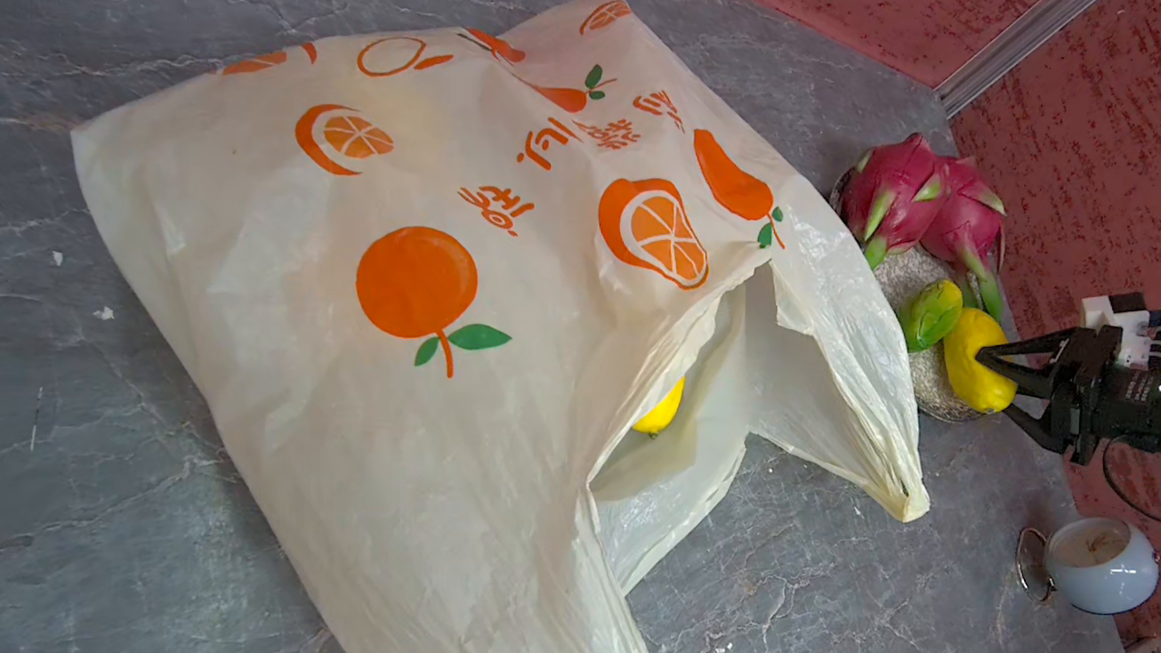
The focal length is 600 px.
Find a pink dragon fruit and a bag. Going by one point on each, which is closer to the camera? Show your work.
Pink dragon fruit: pixel (962, 234), depth ≈ 60.5 cm
Bag: pixel (439, 241), depth ≈ 23.0 cm
Depths: 23.0 < 60.5
Closer: bag
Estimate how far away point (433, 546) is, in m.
0.19
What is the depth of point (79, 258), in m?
0.27
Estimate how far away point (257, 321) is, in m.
0.21
